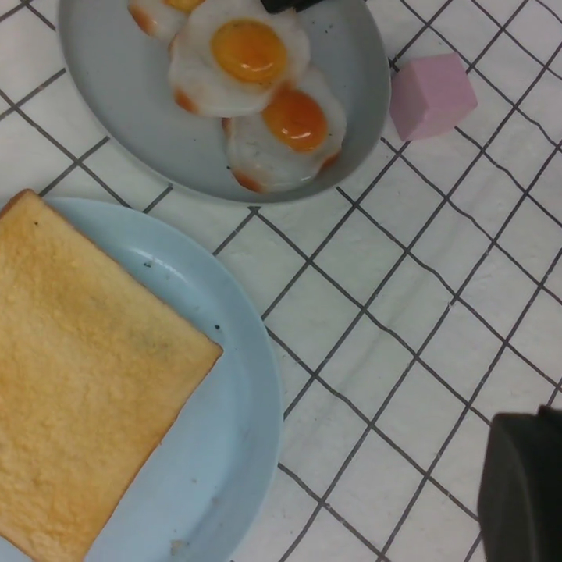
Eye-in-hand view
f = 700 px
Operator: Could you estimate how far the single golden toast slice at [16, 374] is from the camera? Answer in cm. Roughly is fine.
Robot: 28 centimeters
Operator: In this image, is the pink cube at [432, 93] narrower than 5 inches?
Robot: Yes
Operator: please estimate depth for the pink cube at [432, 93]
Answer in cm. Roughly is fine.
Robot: 41 centimeters
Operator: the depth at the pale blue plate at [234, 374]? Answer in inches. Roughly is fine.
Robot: 13 inches
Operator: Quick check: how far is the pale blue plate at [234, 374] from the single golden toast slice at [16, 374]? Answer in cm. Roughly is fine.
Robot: 11 centimeters
